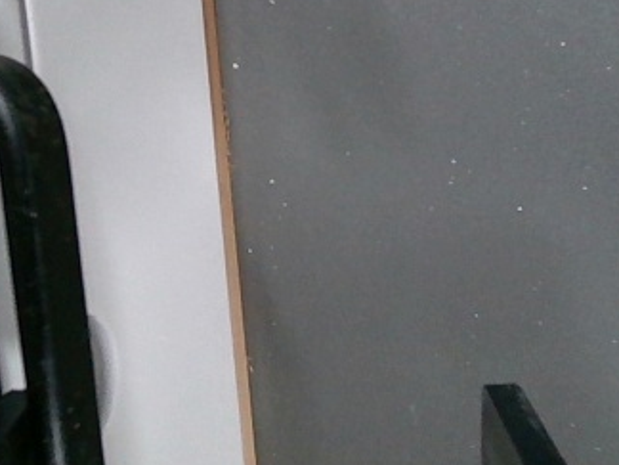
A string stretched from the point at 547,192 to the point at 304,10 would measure 11.1 cm.
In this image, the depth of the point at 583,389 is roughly 27.7 cm.
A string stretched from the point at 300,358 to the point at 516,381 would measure 8.5 cm.
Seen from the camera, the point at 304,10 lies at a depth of 27.2 cm.
